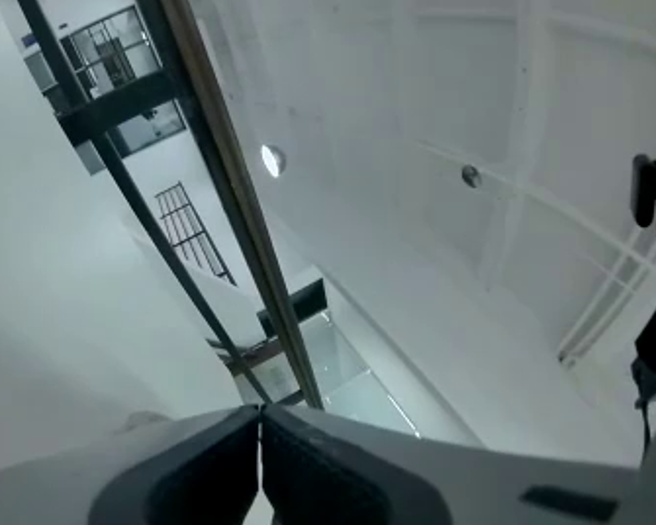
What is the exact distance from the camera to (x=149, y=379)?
0.265 m

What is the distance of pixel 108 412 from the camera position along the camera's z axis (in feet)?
0.549

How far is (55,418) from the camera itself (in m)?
0.111

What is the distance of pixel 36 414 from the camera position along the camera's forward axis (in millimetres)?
97

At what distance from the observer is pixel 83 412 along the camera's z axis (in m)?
0.139

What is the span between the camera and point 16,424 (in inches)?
3.18
